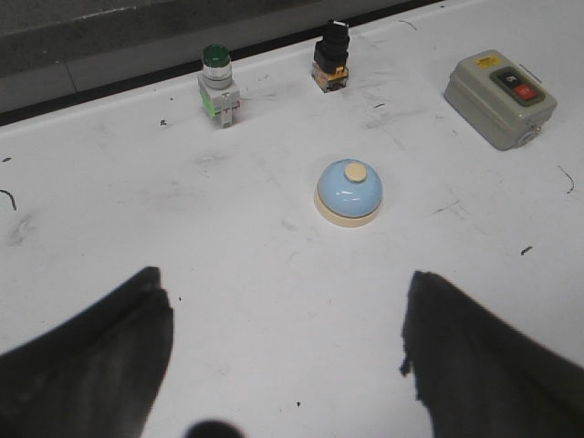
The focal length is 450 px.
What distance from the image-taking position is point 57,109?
45.7cm

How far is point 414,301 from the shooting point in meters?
0.110

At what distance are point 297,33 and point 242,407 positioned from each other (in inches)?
16.79

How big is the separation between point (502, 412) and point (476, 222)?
0.370m

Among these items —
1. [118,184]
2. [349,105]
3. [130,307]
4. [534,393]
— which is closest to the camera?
[534,393]

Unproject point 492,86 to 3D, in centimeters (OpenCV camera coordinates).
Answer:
(20.0, -11.3, 45.2)

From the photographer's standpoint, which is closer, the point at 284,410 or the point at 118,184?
the point at 284,410

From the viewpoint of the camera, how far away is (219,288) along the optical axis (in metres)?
0.363

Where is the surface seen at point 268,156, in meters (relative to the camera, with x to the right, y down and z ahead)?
(-0.024, -0.042, 0.446)

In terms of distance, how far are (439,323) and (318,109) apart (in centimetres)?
41.1

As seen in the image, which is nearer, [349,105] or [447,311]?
[447,311]

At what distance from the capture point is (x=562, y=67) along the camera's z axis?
564mm

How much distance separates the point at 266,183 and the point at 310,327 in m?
0.143

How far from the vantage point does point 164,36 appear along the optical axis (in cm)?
44.7

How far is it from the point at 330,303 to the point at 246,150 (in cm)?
17.6

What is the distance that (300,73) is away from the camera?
52.0 cm

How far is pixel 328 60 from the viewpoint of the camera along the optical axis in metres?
0.475

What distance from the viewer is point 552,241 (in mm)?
415

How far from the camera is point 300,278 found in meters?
0.374

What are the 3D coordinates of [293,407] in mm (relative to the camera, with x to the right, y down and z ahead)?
(0, 147, 317)

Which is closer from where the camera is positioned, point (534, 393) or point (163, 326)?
point (534, 393)

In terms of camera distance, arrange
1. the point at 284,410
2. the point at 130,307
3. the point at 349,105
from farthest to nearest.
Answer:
the point at 349,105 → the point at 284,410 → the point at 130,307
